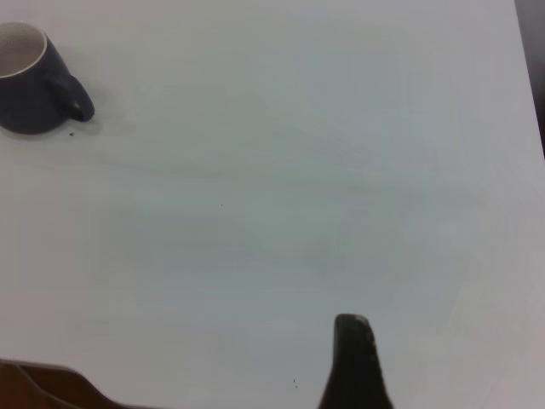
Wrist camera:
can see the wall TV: No
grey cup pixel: 25,80
